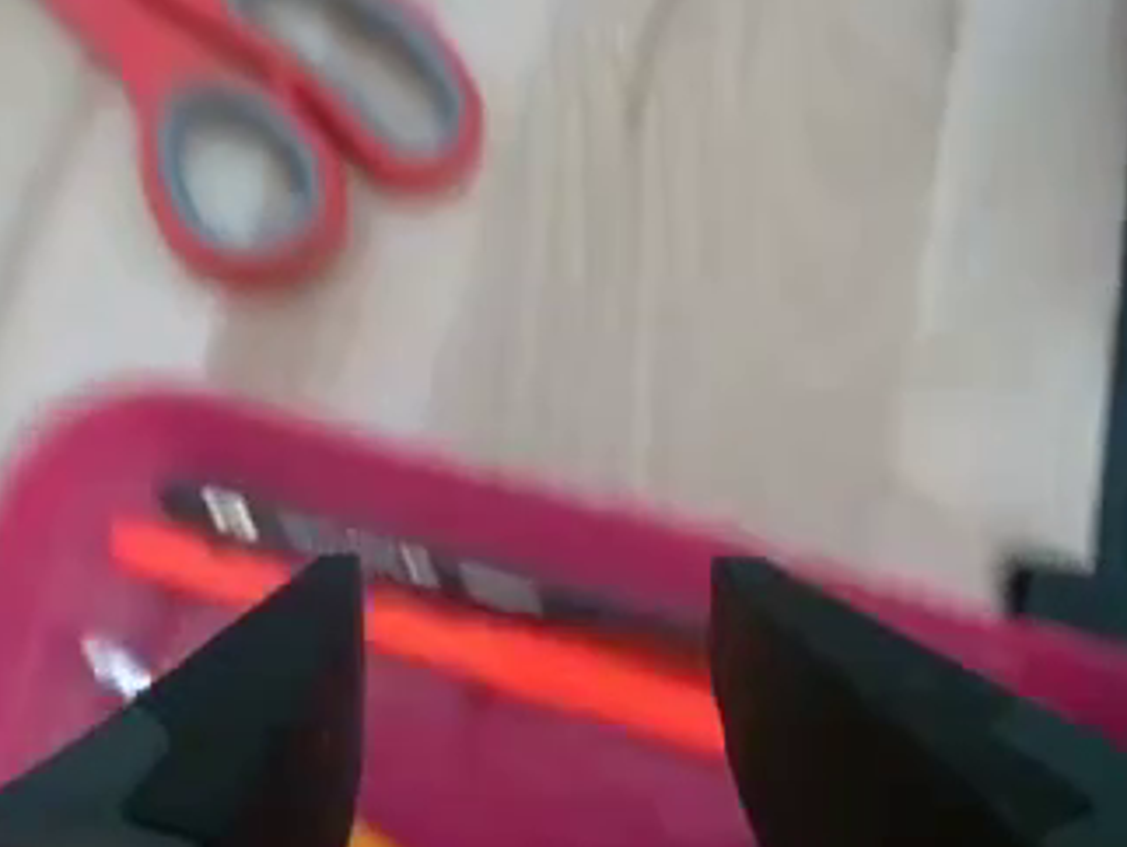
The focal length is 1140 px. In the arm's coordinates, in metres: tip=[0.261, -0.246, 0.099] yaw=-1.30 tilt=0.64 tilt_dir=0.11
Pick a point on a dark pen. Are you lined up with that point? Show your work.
Dark pen: at (397, 561)
Spot straight below the gripper: (440, 667)
Offset right in the image ≈ -0.007 m
Offset up in the image ≈ 0.020 m
Image right, in the arm's axes = (cos(yaw), sin(yaw)) = (cos(-1.30), sin(-1.30)) = (0.267, -0.964)
Image up, in the arm's axes = (-sin(yaw), cos(yaw)) = (0.964, 0.267)
Move = offset right × image right + offset up × image up = -0.007 × (0.267, -0.964) + 0.020 × (0.964, 0.267) = (0.017, 0.012) m
Target = tip + move = (0.261, -0.246) + (0.017, 0.012) = (0.278, -0.234) m
Length of the move = √(0.017² + 0.012²) = 0.021 m
Lined up (within 0.02 m)? 0.021 ≥ 0.02, so no
